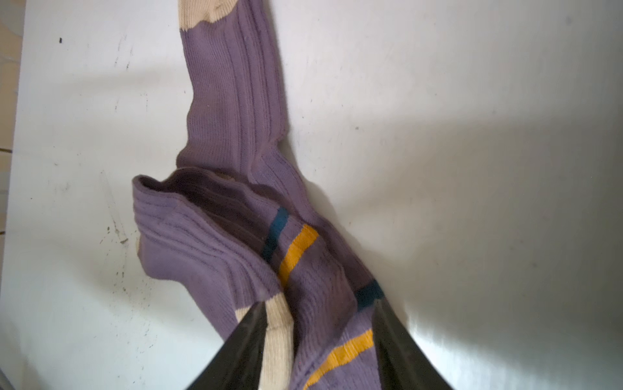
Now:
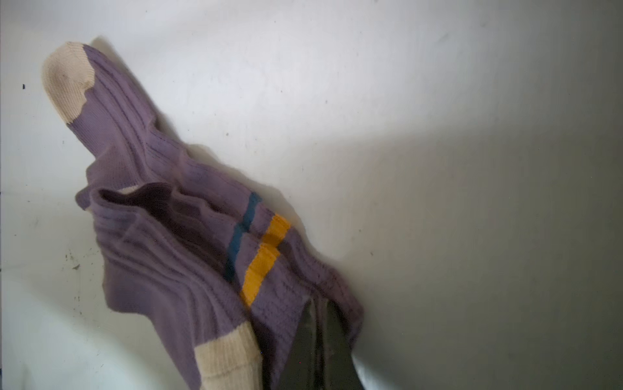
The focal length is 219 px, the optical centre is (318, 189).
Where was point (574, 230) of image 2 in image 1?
out of view
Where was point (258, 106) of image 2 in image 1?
[403, 97]
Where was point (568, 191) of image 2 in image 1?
out of view
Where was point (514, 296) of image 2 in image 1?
out of view
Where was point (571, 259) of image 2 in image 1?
out of view
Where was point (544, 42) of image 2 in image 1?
out of view
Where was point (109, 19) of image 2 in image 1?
out of view
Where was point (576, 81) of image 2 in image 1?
out of view
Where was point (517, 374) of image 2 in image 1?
out of view
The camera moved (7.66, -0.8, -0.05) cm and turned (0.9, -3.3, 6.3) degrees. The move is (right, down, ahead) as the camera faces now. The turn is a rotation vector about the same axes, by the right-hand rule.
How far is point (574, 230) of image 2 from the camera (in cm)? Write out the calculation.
Match in image 1: out of view, so can't triangulate
Estimated depth ≈ 6.4 cm
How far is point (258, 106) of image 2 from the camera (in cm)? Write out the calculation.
Match in image 1: (403, 97)
Lens distortion: small
Corrected for the turn = (403, 97) rotated by (-0.9, 3.3, -6.3) degrees = (406, 89)
Parallax in x = 406 − 258 = 148 px
Pixels from centre = 406 − 318 = 88 px
Depth = (focal length × move right − pixels from centre × move ahead) ÷ parallax = (219 × 7.66 − 88 × (-0.05)) ÷ 148 = (1677.54 − (-4.4)) ÷ 148 = 1681.94 ÷ 148 = 11.4 cm
